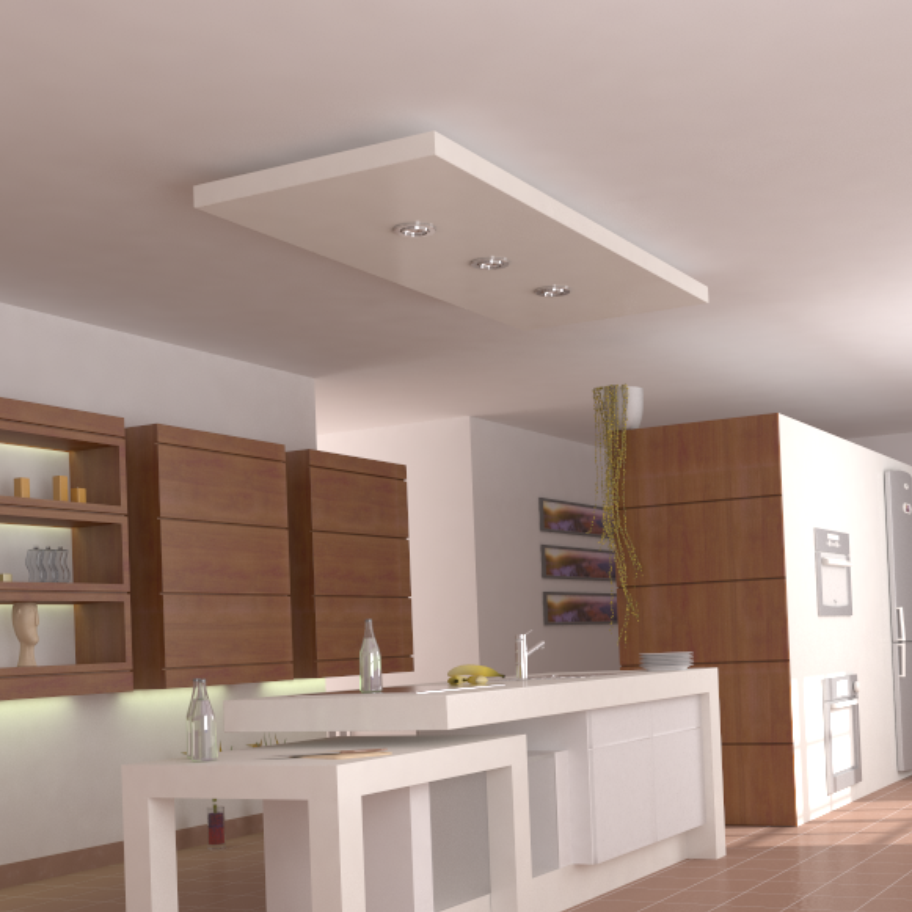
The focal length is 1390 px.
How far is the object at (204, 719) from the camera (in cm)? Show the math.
Opposite edges: (201, 677), (202, 761)
True size ~ 23.3 cm
Size in pixels = sqrt((202 - 201)**2 + (761 - 677)**2) = 84 px
Depth = focal length * true size / size in pixels = 1390 * 23.3 / 84 = 385.6 cm
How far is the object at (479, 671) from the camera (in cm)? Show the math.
Opposite edges: (448, 676), (503, 674)
True size ~ 19.5 cm
Size in pixels = sqrt((503 - 448)**2 + (676 - 674)**2) = 55 px
Depth = focal length * true size / size in pixels = 1390 * 19.5 / 55 = 492.8 cm
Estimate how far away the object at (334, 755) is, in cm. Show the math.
Opposite edges: (290, 755), (389, 752)
True size ~ 27.5 cm
Size in pixels = sqrt((389 - 290)**2 + (755 - 752)**2) = 99 px
Depth = focal length * true size / size in pixels = 1390 * 27.5 / 99 = 386.1 cm
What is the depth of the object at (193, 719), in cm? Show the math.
Opposite edges: (199, 677), (190, 759)
True size ~ 23.7 cm
Size in pixels = sqrt((199 - 190)**2 + (759 - 677)**2) = 82 px
Depth = focal length * true size / size in pixels = 1390 * 23.7 / 82 = 401.7 cm
